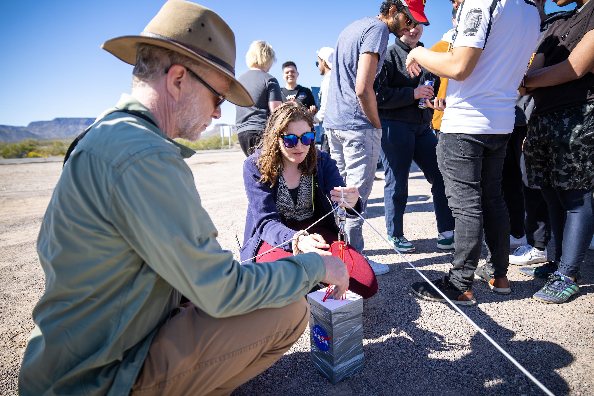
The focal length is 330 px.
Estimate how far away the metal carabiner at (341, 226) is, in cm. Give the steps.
Edges: (343, 207), (344, 246)
Real size ≈ 23.9 cm
Size in pixels = sqrt((344 - 343)^2 + (246 - 207)^2) = 39 px
Distance = focal length * real size / size in pixels = 330 * 23.9 / 39 = 202.2 cm
